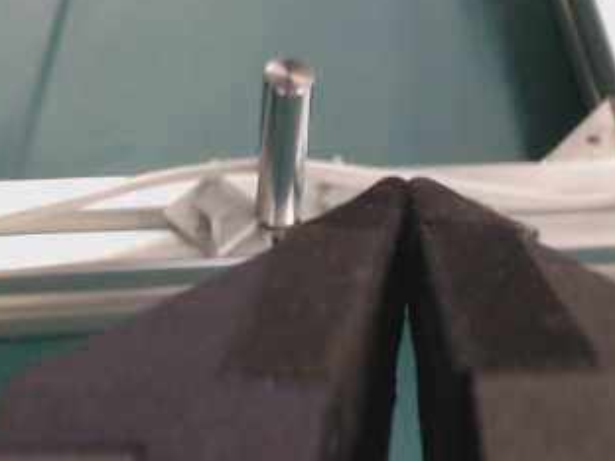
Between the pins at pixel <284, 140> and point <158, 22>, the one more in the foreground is the pins at pixel <284, 140>.
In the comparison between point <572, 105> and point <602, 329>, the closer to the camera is point <602, 329>.
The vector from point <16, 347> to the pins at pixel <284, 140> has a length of 3.6 inches.
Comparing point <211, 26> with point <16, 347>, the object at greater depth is point <211, 26>.
